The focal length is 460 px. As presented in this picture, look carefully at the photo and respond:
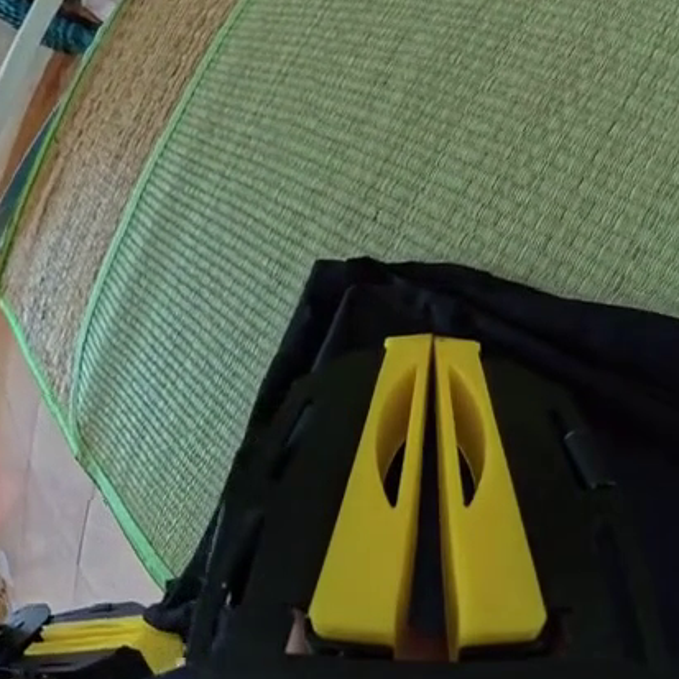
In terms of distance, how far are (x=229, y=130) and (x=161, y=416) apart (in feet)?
0.764

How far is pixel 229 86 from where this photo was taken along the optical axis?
0.359m

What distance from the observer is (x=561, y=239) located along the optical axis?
20.1 centimetres

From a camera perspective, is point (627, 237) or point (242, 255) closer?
point (627, 237)

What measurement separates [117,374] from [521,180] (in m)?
0.370

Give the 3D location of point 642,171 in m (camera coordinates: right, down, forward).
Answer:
(0.141, -0.083, 0.179)

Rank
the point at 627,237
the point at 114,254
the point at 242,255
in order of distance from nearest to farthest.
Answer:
the point at 627,237 → the point at 242,255 → the point at 114,254

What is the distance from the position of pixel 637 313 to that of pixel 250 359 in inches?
9.22

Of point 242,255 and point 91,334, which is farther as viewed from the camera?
point 91,334

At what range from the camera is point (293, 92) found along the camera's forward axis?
0.313 m

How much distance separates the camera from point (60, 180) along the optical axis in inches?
21.60

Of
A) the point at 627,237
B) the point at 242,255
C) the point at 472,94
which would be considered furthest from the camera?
the point at 242,255

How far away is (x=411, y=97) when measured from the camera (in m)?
0.256

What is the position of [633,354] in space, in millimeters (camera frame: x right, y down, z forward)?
(121, 6, 165)

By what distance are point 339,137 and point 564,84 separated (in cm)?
14.3

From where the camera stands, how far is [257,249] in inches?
12.43

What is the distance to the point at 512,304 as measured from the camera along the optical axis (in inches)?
7.85

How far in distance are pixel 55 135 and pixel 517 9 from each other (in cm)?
64.3

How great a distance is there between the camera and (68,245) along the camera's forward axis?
1.659 ft

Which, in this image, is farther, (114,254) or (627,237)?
(114,254)

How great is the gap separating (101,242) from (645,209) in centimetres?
48.5

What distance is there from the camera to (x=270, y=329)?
11.85 inches

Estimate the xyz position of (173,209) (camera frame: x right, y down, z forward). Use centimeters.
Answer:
(-14.5, -11.0, 38.0)
